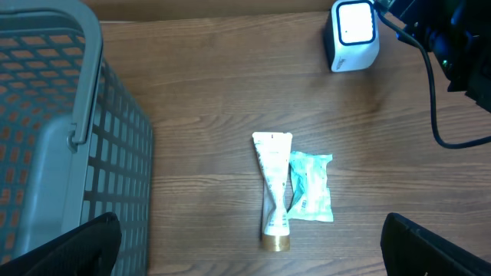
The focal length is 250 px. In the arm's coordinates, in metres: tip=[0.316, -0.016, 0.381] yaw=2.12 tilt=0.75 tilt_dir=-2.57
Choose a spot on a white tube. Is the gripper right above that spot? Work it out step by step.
White tube: at (271, 142)
Going straight down, the gripper lands at: (249, 216)
Error right in the image ≈ 0.042 m
Error up in the image ≈ 0.136 m
Image right, in the arm's axes = (cos(yaw), sin(yaw)) = (cos(2.12), sin(2.12)) = (-0.522, 0.853)
Image up, in the arm's axes = (-sin(yaw), cos(yaw)) = (-0.853, -0.522)
Move = error right × image right + error up × image up = 0.042 × (-0.522, 0.853) + 0.136 × (-0.853, -0.522) = (-0.138, -0.035) m
New position = tip + move = (0.316, -0.016) + (-0.138, -0.035) = (0.178, -0.051) m
Length of the move = √((-0.138)² + (-0.035)²) = 0.142 m
Lined up (within 0.02 m)? 0.142 ≥ 0.02, so no
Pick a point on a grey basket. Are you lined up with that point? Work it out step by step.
Grey basket: at (77, 136)
Going straight down, the gripper lands at: (249, 216)
Error right in the image ≈ -0.157 m
Error up in the image ≈ 0.070 m
Image right, in the arm's axes = (cos(yaw), sin(yaw)) = (cos(2.12), sin(2.12)) = (-0.522, 0.853)
Image up, in the arm's axes = (-sin(yaw), cos(yaw)) = (-0.853, -0.522)
Move = error right × image right + error up × image up = -0.157 × (-0.522, 0.853) + 0.070 × (-0.853, -0.522) = (0.022, -0.170) m
New position = tip + move = (0.316, -0.016) + (0.022, -0.170) = (0.338, -0.186) m
Length of the move = √(0.022² + (-0.170)²) = 0.171 m
Lined up (within 0.02 m)? 0.171 ≥ 0.02, so no
